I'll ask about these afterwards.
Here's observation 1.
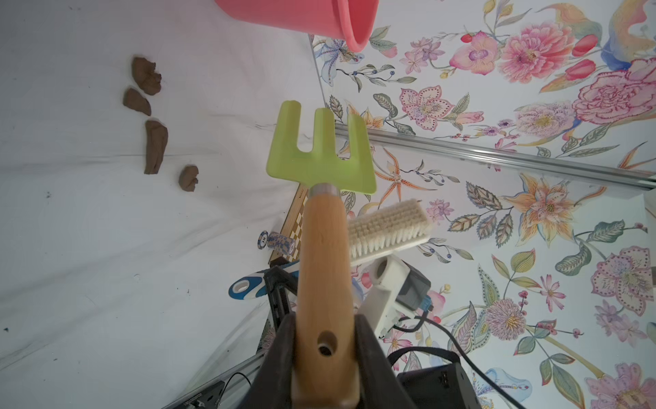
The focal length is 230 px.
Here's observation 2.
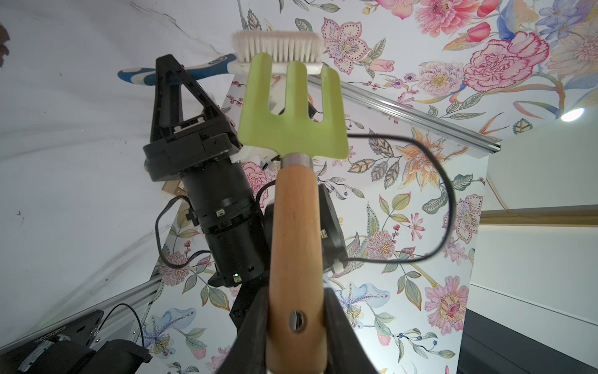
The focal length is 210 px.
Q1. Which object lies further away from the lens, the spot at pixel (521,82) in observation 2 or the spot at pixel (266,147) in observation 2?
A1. The spot at pixel (521,82) in observation 2.

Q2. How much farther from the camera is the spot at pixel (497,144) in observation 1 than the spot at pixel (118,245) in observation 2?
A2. 12.5 inches.

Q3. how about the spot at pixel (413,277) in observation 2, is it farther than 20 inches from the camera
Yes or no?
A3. Yes.

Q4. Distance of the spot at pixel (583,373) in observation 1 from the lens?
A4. Around 21.9 inches.

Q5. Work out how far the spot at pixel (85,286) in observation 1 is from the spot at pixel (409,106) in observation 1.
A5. Around 30.2 inches.

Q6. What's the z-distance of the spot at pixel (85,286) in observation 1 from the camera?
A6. Around 8.4 inches.

